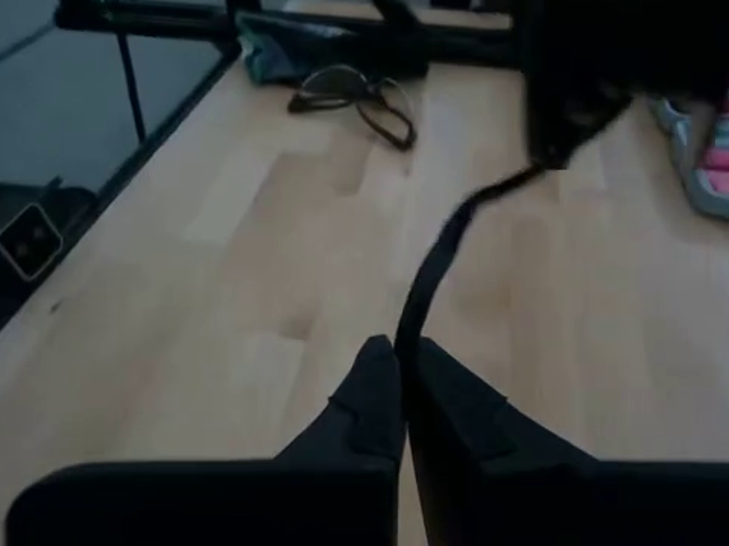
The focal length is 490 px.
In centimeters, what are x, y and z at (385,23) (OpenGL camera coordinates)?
(2.5, 30.9, -61.3)

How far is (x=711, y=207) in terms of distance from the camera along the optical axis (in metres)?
0.410

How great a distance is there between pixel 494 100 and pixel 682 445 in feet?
1.325

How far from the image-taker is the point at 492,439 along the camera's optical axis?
63 millimetres

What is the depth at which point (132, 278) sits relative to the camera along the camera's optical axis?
0.362 m

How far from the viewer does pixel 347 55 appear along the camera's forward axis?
55.8 centimetres

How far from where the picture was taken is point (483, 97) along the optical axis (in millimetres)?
563

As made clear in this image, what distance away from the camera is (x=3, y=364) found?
308mm

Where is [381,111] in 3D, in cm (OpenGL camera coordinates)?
(1.8, 17.3, -53.0)

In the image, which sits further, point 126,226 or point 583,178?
point 583,178

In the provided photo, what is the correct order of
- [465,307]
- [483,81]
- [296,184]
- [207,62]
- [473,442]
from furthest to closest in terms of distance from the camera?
[207,62] > [483,81] > [296,184] > [465,307] > [473,442]

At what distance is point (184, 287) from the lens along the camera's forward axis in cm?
35.6

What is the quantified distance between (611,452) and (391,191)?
0.263 meters

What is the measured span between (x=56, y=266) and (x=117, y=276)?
51mm

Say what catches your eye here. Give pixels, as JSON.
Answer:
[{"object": "cord", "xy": [430, 273]}]

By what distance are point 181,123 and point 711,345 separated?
0.505 m

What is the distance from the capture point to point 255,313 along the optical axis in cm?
34.1

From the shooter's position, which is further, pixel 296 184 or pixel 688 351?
pixel 296 184
